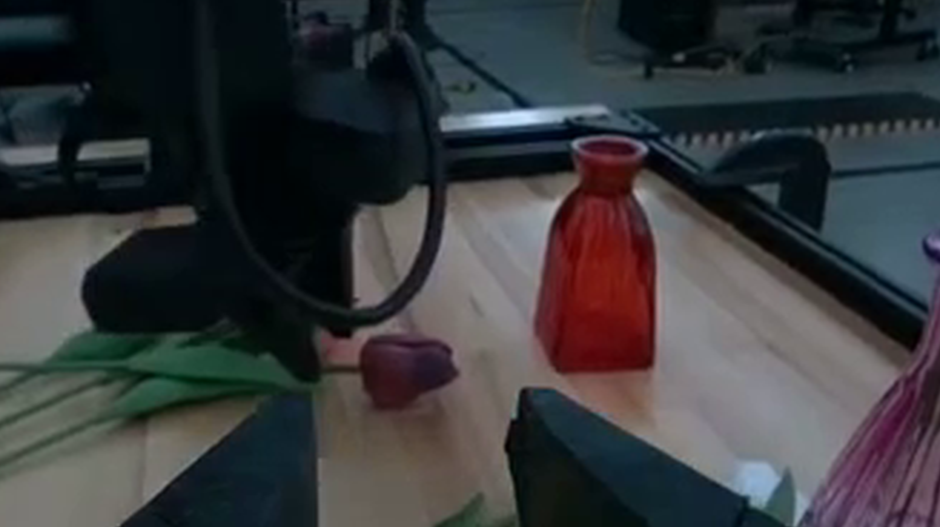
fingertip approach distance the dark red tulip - 30cm
